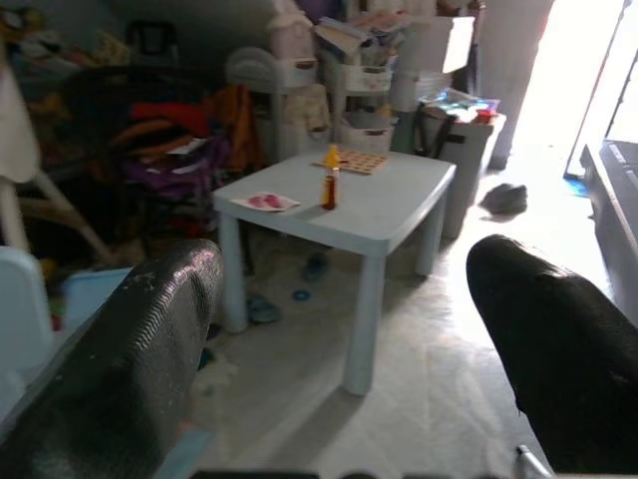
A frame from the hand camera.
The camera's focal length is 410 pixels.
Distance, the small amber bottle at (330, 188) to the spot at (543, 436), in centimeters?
They're about 93.1 cm apart.

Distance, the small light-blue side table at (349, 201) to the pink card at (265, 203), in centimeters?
They're about 21.6 cm apart.

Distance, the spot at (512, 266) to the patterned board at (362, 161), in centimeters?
They're about 132.1 cm apart.

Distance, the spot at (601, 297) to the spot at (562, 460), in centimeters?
They're about 3.0 cm apart.

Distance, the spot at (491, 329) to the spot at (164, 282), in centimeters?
They're about 7.1 cm apart.

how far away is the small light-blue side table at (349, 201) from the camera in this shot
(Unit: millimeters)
The small light-blue side table at (349, 201) sits about 1059 mm away.

